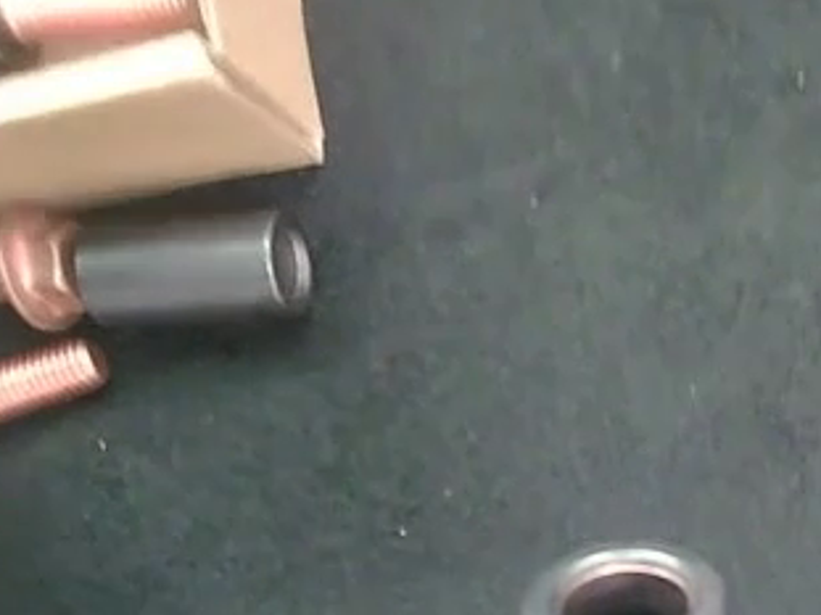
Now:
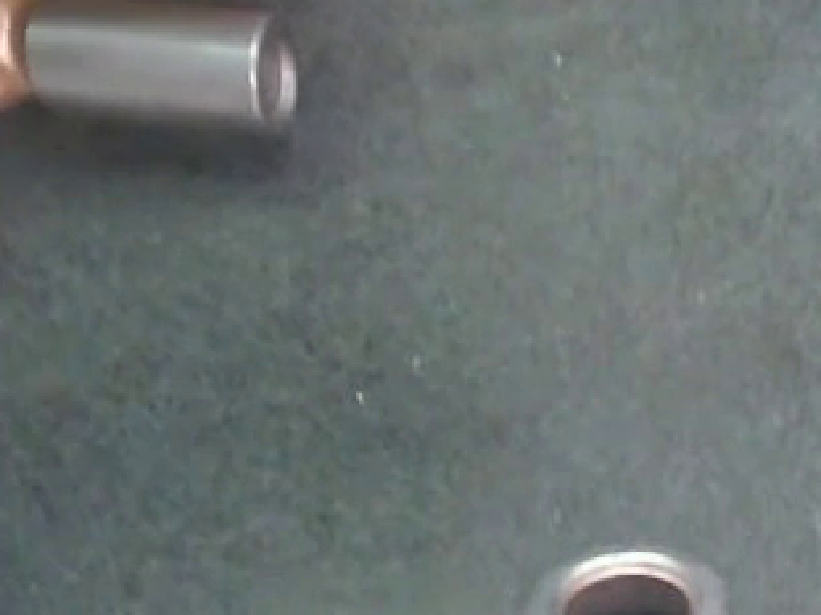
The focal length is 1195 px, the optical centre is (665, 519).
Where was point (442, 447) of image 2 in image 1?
[479, 564]
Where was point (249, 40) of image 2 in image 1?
[262, 236]
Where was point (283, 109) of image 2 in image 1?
[301, 289]
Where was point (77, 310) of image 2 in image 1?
[148, 492]
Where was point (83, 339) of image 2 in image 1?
[156, 516]
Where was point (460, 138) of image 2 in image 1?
[457, 287]
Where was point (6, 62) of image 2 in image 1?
[62, 288]
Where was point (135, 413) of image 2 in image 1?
[208, 574]
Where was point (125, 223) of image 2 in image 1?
[179, 409]
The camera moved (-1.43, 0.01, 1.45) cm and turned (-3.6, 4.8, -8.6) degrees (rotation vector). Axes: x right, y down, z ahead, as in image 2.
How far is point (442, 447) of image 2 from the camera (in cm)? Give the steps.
Same point in image 1: (479, 564)
Lens distortion: small
Corrected for the turn = (479, 564) rotated by (3.6, -4.8, 8.6) degrees = (376, 453)
Disparity in x = 376 - 442 = -66 px
Pixels from centre = 376 - 665 = -289 px
Depth = (focal length × move right - pixels from centre × move ahead) / disparity = (1195 × (-1.43) - (-289) × 1.45) / (-66) = (-1708.85 - (-419.05)) / (-66) = -1289.8 / (-66) = 19.5 cm
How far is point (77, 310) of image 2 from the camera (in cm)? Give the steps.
Same point in image 1: (148, 492)
Lens distortion: small
Corrected for the turn = (148, 492) rotated by (3.6, -4.8, 8.6) degrees = (38, 326)
Disparity in x = 38 - 77 = -39 px
Pixels from centre = 38 - 665 = -627 px
Depth = (focal length × move right - pixels from centre × move ahead) / disparity = (1195 × (-1.43) - (-627) × 1.45) / (-39) = (-1708.85 - (-909.15)) / (-39) = -799.7 / (-39) = 20.5 cm
